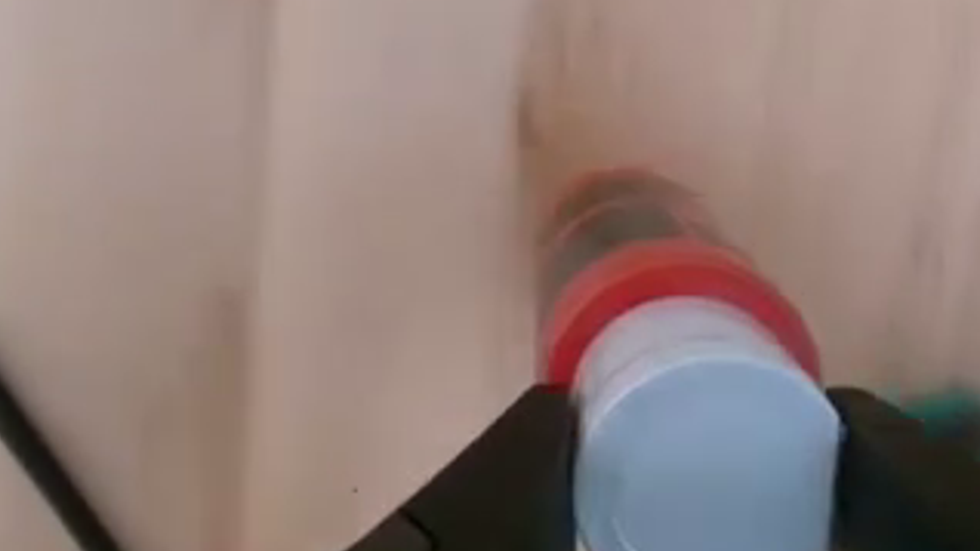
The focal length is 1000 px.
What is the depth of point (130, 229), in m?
0.188
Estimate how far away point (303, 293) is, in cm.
19.4
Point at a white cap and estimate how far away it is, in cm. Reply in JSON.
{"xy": [710, 432], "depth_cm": 9.2}
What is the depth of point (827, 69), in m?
0.195
